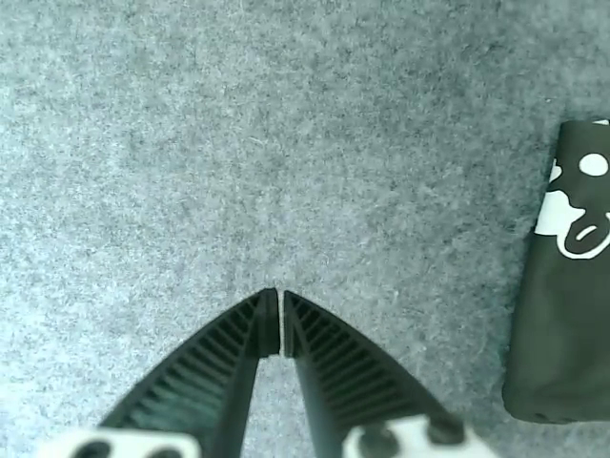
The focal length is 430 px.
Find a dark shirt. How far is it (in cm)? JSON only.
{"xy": [562, 287], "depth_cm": 22.7}
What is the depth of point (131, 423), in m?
0.08
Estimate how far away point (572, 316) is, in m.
0.23
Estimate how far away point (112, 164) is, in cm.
22.1
